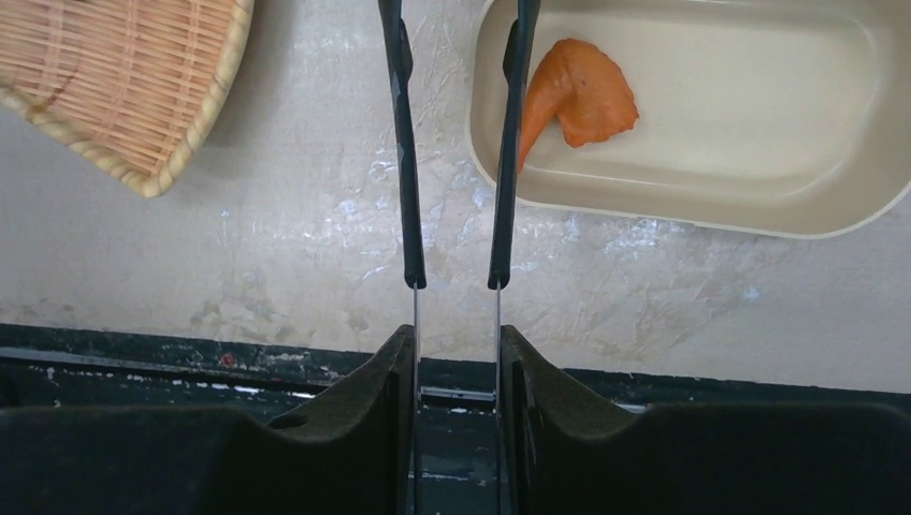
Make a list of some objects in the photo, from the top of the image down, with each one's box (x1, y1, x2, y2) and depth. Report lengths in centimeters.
beige plastic tray: [467, 0, 911, 238], 22.5 cm
wicker basket: [0, 0, 254, 196], 24.6 cm
orange chicken drumstick: [518, 39, 639, 172], 22.0 cm

